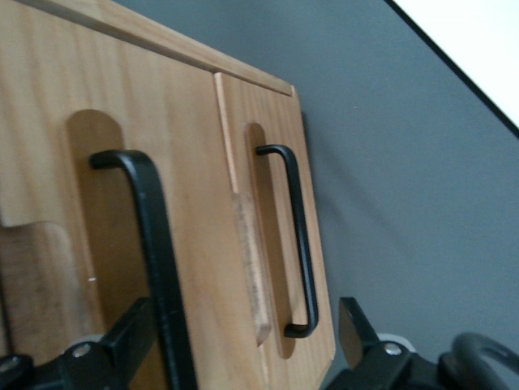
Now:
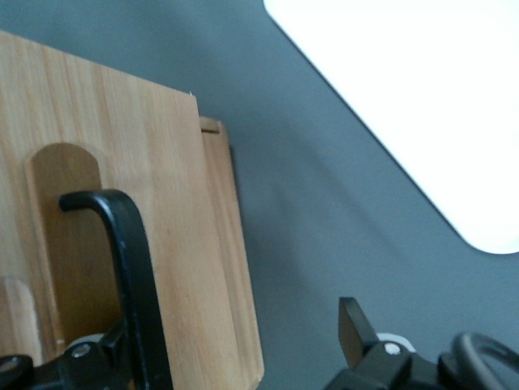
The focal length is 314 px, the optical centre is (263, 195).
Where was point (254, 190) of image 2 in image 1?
[330, 158]
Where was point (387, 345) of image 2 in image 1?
on the gripper
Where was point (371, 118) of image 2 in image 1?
[476, 71]
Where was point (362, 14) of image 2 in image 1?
out of view
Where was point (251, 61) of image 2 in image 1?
[330, 16]
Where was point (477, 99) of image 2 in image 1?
out of view
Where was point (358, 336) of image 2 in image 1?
on the gripper
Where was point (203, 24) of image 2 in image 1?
out of view
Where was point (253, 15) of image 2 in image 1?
out of view
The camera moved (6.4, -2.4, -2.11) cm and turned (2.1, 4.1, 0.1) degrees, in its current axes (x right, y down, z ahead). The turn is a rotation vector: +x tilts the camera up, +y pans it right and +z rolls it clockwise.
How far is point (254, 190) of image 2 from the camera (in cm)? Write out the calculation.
In image 1: (330, 158)
Lens distortion: small
With the camera's turn undone = (330, 158) rotated by (-2.1, -4.1, -0.1) degrees = (307, 170)
Shift in x = 307 - 254 = 53 px
Pixels from centre = 307 - 263 = 44 px
Depth = (focal length × move right - pixels from centre × move ahead) / shift = (314 × 6.4 - 44 × (-2.11)) / 53 = (2009.6 - (-92.84)) / 53 = 2102.44 / 53 = 39.7 cm
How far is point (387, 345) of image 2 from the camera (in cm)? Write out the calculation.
In image 1: it moves with the camera, so can't triangulate
Estimated depth ≈ 9.7 cm
